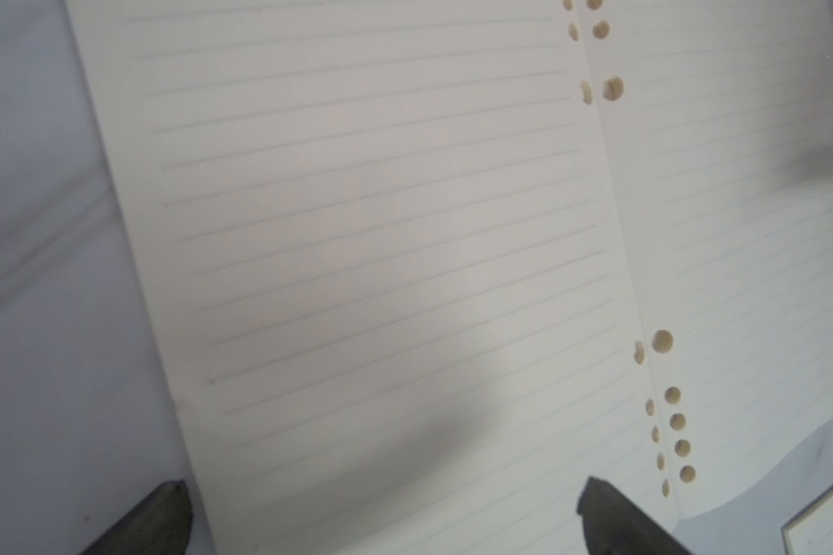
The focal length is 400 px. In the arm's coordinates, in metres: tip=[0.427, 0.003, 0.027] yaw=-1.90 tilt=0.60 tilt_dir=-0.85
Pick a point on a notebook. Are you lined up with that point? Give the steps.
Notebook: at (379, 207)
Going straight down, the gripper lands at: (370, 477)
Offset right in the image ≈ 0.003 m
Offset up in the image ≈ 0.070 m
Image right, in the arm's axes = (cos(yaw), sin(yaw)) = (cos(-1.90), sin(-1.90)) = (-0.323, -0.946)
Image up, in the arm's axes = (-sin(yaw), cos(yaw)) = (0.946, -0.323)
Move = offset right * image right + offset up * image up = 0.003 * (-0.323, -0.946) + 0.070 * (0.946, -0.323) = (0.065, -0.025) m
Goal = tip + move = (0.427, 0.003) + (0.065, -0.025) = (0.492, -0.022) m
Length of the move = sqrt(0.065^2 + (-0.025)^2) = 0.070 m
Lined up (within 0.02 m)? 0.070 >= 0.02, so no
